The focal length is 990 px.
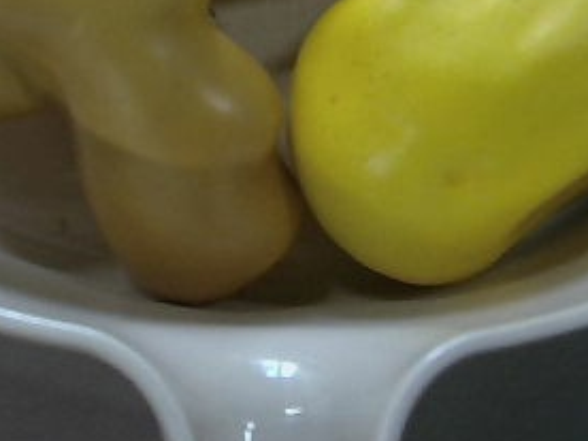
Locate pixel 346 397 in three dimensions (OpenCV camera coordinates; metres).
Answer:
(0.006, 0.022, 0.131)

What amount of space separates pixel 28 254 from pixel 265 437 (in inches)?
2.75

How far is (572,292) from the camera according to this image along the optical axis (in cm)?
14.9

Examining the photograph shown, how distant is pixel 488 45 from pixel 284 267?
0.05m

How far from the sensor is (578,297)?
0.15 meters

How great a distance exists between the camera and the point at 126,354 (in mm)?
130

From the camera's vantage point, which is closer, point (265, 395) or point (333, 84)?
point (265, 395)

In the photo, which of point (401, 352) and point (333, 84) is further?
point (333, 84)

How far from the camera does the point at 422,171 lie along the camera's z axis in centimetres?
15.9

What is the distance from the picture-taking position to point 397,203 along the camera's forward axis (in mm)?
161

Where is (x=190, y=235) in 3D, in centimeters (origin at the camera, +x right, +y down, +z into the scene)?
(-1.7, 0.2, 16.1)

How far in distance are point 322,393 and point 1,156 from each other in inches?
3.38

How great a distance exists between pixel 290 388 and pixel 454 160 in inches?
1.92

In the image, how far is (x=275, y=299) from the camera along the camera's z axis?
18.1 centimetres

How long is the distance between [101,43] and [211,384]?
0.167 feet

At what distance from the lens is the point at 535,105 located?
15.6 centimetres

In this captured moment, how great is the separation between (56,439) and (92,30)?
0.24m

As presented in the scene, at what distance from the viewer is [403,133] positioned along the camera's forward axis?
0.516 ft

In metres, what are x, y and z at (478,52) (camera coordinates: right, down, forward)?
(0.028, -0.026, 0.154)

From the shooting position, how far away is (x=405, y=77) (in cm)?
15.6
